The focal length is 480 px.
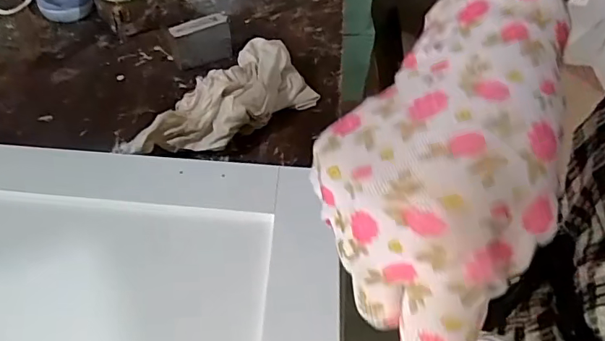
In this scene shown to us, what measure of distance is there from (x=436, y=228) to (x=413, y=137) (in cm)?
3.1

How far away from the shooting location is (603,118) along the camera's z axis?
23.7 centimetres

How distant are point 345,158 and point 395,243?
0.03 m

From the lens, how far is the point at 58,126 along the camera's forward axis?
483 millimetres

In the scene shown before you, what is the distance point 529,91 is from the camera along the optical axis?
158 millimetres

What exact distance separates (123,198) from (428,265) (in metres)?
0.25

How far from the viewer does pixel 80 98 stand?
510 mm

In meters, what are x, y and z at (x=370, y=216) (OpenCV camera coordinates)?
(0.021, 0.014, 0.155)

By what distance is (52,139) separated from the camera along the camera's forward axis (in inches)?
18.65

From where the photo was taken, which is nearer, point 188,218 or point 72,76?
point 188,218

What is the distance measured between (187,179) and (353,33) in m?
1.14

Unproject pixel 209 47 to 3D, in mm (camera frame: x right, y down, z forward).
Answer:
(-108, -143, 558)

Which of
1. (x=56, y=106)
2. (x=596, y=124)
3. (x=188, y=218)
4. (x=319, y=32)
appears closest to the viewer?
(x=596, y=124)

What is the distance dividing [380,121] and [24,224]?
0.27 meters

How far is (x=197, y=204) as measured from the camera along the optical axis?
335 millimetres

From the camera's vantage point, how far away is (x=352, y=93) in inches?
58.61

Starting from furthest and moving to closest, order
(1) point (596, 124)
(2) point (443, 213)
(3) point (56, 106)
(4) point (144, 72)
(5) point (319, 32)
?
1. (5) point (319, 32)
2. (4) point (144, 72)
3. (3) point (56, 106)
4. (1) point (596, 124)
5. (2) point (443, 213)

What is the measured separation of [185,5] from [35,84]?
23.3 cm

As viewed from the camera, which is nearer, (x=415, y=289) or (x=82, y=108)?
(x=415, y=289)

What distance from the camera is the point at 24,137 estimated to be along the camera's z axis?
470 mm

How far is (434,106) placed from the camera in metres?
0.16

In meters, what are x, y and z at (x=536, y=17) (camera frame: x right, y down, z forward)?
(0.084, -0.055, 0.178)

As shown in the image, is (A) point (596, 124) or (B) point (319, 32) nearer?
(A) point (596, 124)
